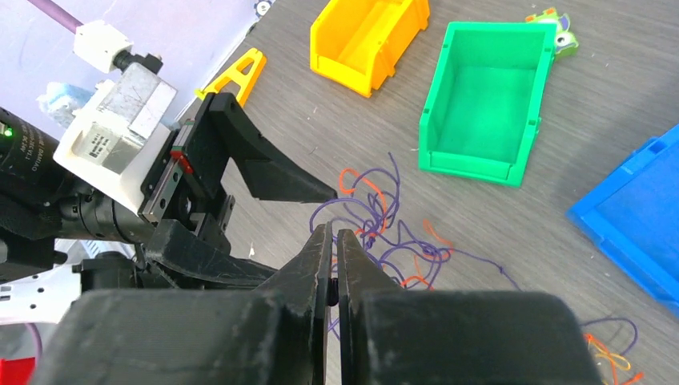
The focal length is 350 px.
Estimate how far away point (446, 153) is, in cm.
42.1
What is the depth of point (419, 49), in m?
0.53
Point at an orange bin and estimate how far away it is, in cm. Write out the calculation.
Pixel: (363, 31)
Edge pixels: (310, 48), (405, 48)
Size in pixels = 405 - 310 = 95 px
Physical size ~ 14.3 cm
Distance from the camera = focal length * physical size / size in pixels = 350 * 14.3 / 95 = 52.7 cm
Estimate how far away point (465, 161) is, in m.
0.41
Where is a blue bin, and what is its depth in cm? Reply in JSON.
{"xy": [625, 214], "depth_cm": 37.3}
